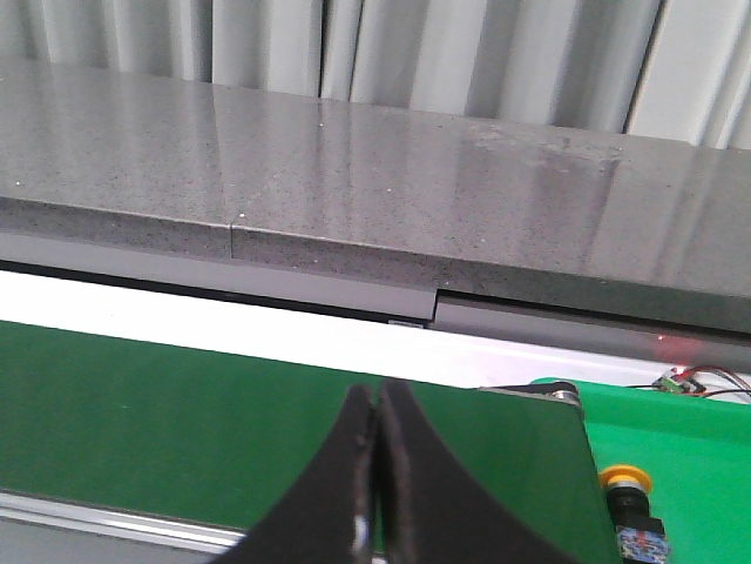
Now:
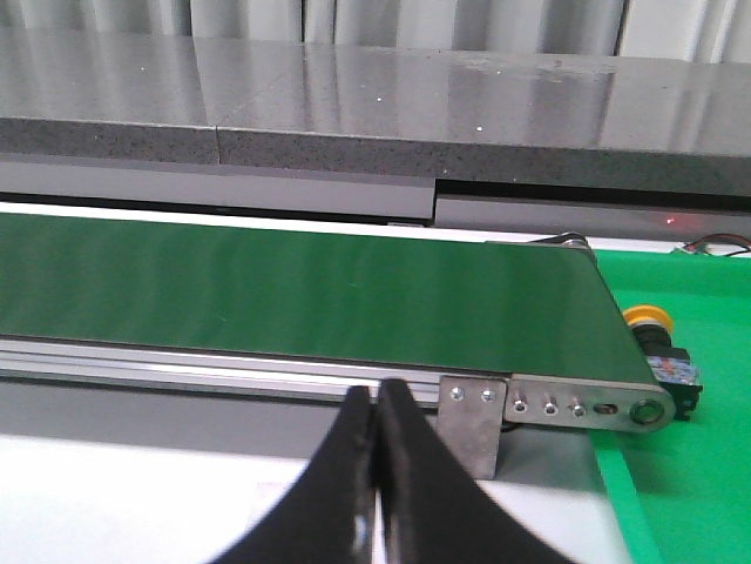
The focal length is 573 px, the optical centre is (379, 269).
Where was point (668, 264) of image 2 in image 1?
[655, 405]
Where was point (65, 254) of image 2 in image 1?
[79, 384]
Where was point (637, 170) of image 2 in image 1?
[631, 299]
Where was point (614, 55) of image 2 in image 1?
[622, 132]
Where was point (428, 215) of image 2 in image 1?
[429, 316]
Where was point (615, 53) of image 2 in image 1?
[625, 127]
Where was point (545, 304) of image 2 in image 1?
[530, 479]
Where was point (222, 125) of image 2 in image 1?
[236, 222]
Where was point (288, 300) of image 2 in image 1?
[287, 458]
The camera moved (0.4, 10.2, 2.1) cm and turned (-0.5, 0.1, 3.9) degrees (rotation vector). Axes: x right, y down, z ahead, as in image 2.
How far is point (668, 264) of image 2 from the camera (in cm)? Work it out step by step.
In image 1: (655, 405)
Lens distortion: small
Corrected for the turn = (655, 405) rotated by (0.5, -0.1, -3.9) degrees = (662, 381)
Parallax in y = 381 − 264 = 117 px
Pixels from centre = 381 − 269 = 112 px
Depth = (focal length × move down − pixels from centre × move ahead) ÷ parallax = (573 × 10.2 − 112 × 2.1) ÷ 117 = (5844.6 − 235.2) ÷ 117 = 5609.4 ÷ 117 = 47.9 cm
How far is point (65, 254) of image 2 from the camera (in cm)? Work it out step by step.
In image 1: (79, 384)
Lens distortion: small
Corrected for the turn = (79, 384) rotated by (0.5, -0.1, -3.9) degrees = (87, 399)
Parallax in y = 399 − 254 = 145 px
Pixels from centre = 399 − 269 = 130 px
Depth = (focal length × move down − pixels from centre × move ahead) ÷ parallax = (573 × 10.2 − 130 × 2.1) ÷ 145 = (5844.6 − 273) ÷ 145 = 5571.6 ÷ 145 = 38.4 cm
